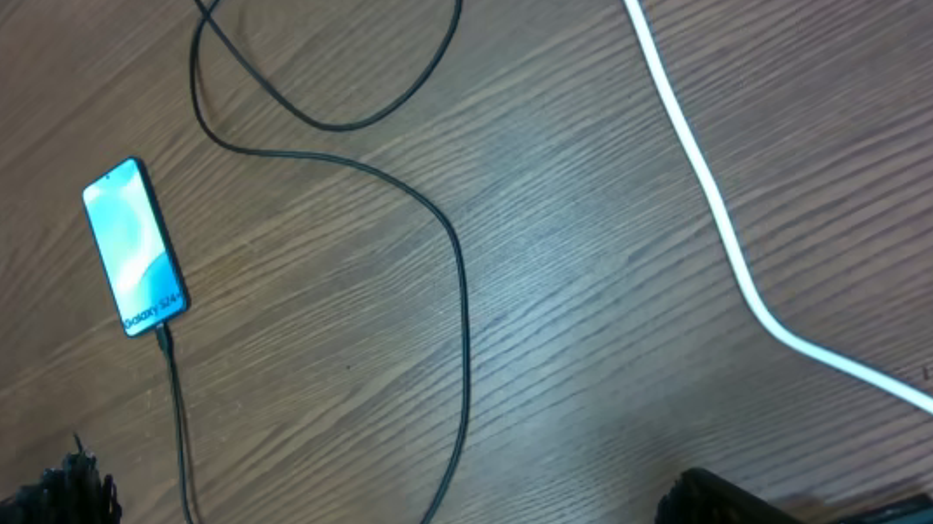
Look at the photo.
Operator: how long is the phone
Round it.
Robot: 0.16 m
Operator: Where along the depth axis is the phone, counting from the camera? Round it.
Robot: 0.53 m
